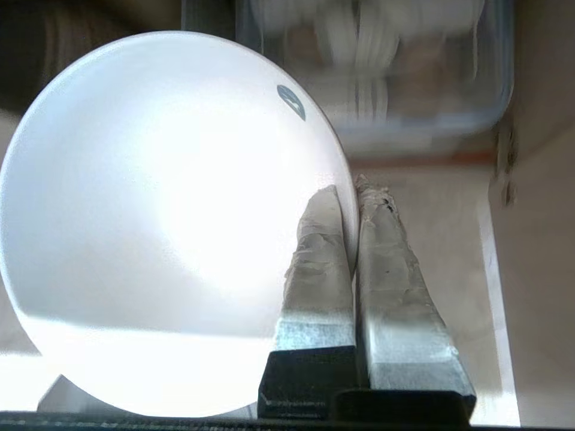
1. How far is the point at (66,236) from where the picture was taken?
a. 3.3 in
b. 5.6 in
b. 5.6 in
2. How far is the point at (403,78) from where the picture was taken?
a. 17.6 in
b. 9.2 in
a. 17.6 in
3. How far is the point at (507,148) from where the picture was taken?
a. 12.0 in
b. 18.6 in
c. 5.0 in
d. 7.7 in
b. 18.6 in
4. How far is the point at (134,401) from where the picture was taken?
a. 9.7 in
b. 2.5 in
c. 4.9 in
c. 4.9 in
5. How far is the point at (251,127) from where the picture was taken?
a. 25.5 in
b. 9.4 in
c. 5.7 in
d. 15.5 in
c. 5.7 in
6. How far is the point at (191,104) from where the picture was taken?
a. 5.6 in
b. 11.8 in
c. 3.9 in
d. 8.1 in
a. 5.6 in
